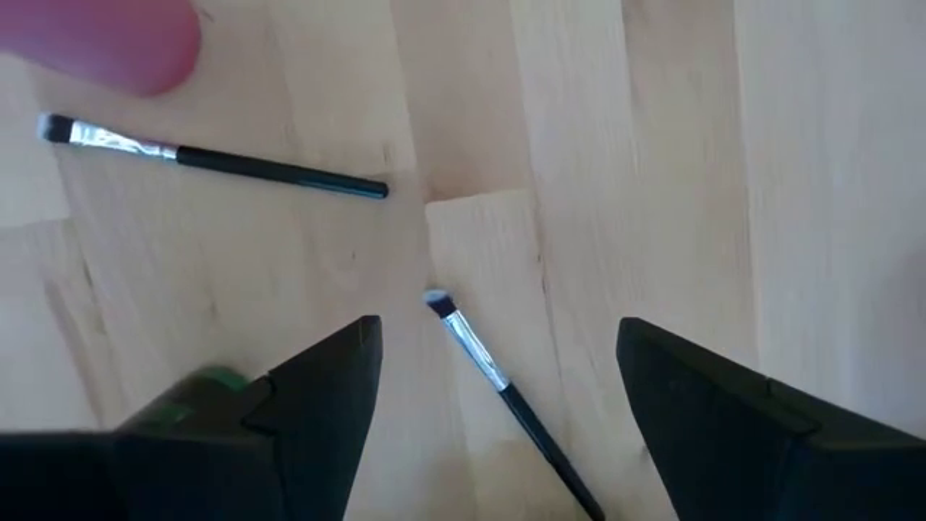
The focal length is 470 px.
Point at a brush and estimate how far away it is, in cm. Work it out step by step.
Location: (62, 129)
Opposite edges: (39, 125), (387, 194)
Apparent span = √((387 − 39)² + (194 − 125)²) = 355 px
Real span ≈ 13.5 cm
Distance from the camera = focal length × real span / apparent span = 470 × 13.5 / 355 = 17.9 cm
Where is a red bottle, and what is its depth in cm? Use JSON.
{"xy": [120, 42], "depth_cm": 14.3}
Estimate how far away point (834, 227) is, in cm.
21.1
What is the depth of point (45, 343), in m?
0.194
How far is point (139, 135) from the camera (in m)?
0.186
